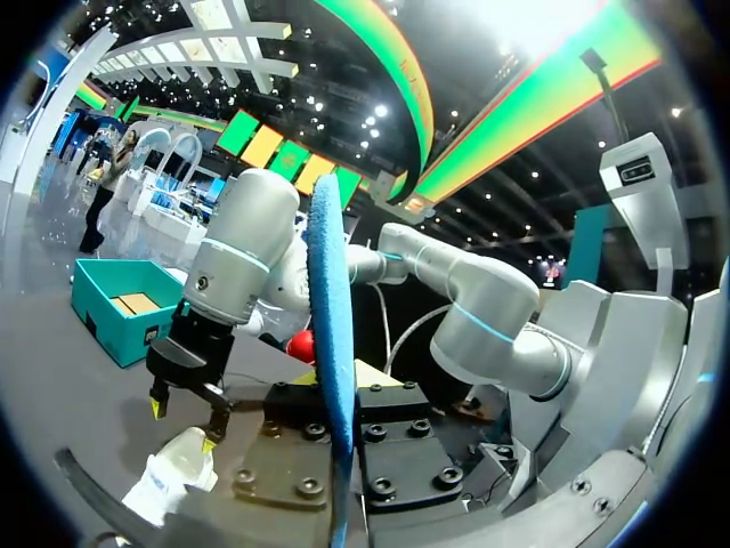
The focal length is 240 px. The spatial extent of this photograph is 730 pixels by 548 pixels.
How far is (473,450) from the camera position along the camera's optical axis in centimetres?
185.2

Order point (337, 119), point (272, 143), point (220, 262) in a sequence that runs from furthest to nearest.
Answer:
point (272, 143) > point (337, 119) > point (220, 262)

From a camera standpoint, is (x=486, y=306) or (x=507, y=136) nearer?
(x=486, y=306)

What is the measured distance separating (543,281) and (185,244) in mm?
10292

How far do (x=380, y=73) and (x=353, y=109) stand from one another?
1.75 meters

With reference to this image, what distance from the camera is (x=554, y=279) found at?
6046mm

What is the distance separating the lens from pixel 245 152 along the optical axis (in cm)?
648.6

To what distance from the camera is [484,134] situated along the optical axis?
3.54 m

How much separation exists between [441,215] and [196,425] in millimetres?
8370

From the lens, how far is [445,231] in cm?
779.9

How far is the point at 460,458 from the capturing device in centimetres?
166.6

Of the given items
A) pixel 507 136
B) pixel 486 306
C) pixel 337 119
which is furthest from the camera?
pixel 337 119

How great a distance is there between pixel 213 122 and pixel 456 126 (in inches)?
309.77

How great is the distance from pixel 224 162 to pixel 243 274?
838.5 centimetres

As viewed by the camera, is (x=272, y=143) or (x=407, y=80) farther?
(x=272, y=143)

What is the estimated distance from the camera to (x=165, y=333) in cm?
50.0

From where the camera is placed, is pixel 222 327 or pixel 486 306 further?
pixel 486 306

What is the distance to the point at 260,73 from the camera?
13.638ft

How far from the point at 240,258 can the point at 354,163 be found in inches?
311.38

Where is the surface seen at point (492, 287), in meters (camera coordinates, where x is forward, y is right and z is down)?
(0.299, 0.192, 0.022)

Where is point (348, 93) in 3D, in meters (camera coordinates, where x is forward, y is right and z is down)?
(4.659, -0.155, -4.292)

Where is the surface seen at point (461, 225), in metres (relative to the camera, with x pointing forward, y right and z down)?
(7.739, 3.698, -1.605)

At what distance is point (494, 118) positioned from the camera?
9.830 feet
